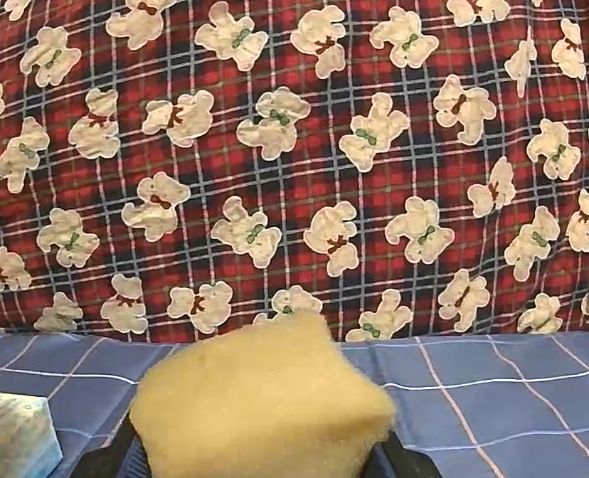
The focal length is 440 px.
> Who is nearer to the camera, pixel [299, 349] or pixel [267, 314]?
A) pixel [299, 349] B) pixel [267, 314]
A) pixel [299, 349]
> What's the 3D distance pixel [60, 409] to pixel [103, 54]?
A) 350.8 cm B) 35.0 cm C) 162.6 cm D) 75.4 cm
B) 35.0 cm
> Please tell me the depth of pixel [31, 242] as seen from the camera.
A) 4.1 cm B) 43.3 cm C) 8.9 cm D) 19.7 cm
B) 43.3 cm
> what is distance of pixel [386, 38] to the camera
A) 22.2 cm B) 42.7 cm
B) 42.7 cm
